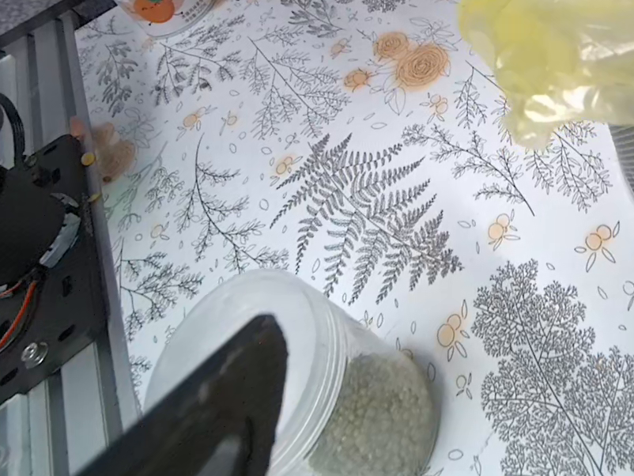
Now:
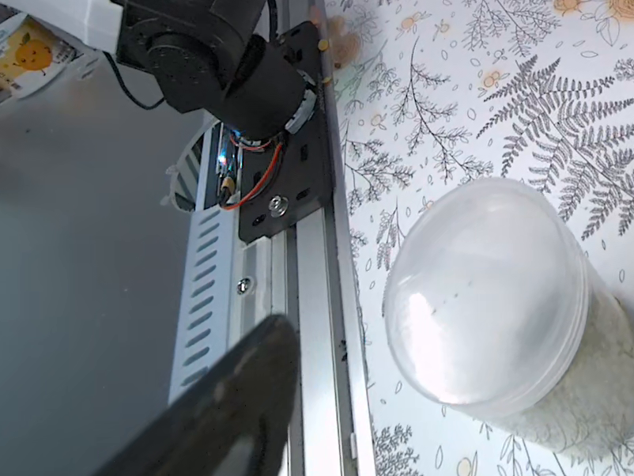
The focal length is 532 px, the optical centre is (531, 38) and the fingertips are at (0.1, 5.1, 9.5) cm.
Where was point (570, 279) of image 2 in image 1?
[321, 352]
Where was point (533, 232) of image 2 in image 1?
[290, 315]
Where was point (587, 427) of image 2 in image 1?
out of view
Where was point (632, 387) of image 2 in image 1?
[419, 426]
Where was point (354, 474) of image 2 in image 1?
out of view
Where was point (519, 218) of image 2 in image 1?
[276, 305]
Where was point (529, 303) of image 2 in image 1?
[294, 385]
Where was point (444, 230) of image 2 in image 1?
[205, 335]
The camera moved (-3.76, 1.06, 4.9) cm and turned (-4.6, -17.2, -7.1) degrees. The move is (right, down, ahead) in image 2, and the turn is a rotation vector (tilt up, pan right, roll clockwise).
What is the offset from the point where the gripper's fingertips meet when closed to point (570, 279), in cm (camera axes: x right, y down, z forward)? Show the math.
Match in image 1: (321, 352)
Lens distortion: small
Without the rotation = (321, 352) rotated by (4.6, 17.2, 7.1) degrees = (465, 261)
Disparity in x = 465 - 570 = -105 px
Pixels from centre = 465 - 531 = -66 px
Depth = (focal length · move right - pixels from centre · move ahead) / disparity = (532 · (-3.76) - (-66) · 4.9) / (-105) = (-2000.32 - (-323.4)) / (-105) = -1676.92 / (-105) = 16.0 cm
Right of the camera ≈ 1.2 cm
Down from the camera ≈ 6.8 cm
From the fingertips = (right, down, depth) - fingertips = (1.2, 6.8, 16.0) - (0.1, 5.1, 9.5) = (1.1, 1.7, 6.5) cm
Would closing now pinch that exact spot? no
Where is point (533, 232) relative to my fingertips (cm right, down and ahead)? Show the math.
Match in image 1: (290, 315)
Lens distortion: small
Without the rotation = (290, 315) rotated by (4.6, 17.2, 7.1) degrees = (443, 223)
Disparity in x = 443 - 533 = -90 px
Pixels from centre = 443 - 531 = -88 px
Depth = (focal length · move right - pixels from centre · move ahead) / disparity = (532 · (-3.76) - (-88) · 4.9) / (-90) = (-2000.32 - (-431.2)) / (-90) = -1569.12 / (-90) = 17.4 cm
Right of the camera ≈ 0.1 cm
Down from the camera ≈ 5.9 cm
From the fingertips = (right, down, depth) - fingertips = (0.1, 5.9, 17.4) - (0.1, 5.1, 9.5) = (0.0, 0.8, 7.9) cm
Would closing now pinch that exact spot? no
